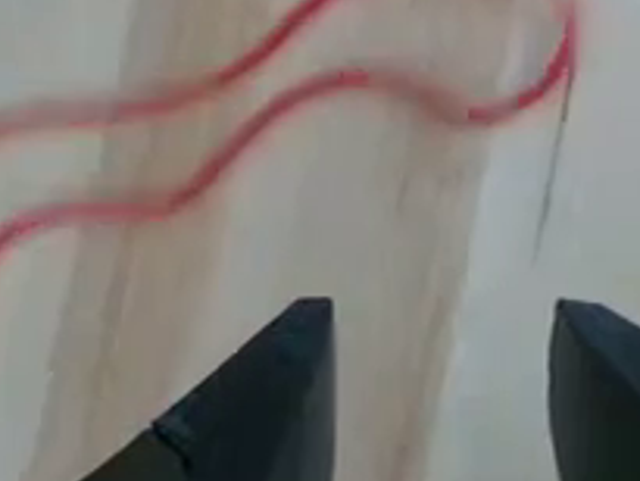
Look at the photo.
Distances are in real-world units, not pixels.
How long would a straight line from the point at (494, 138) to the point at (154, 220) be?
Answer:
6.3 cm
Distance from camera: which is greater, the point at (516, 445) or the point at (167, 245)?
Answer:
The point at (167, 245)
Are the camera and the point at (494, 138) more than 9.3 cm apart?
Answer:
Yes
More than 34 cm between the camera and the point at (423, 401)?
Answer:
No
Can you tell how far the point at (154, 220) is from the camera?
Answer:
18.6 cm
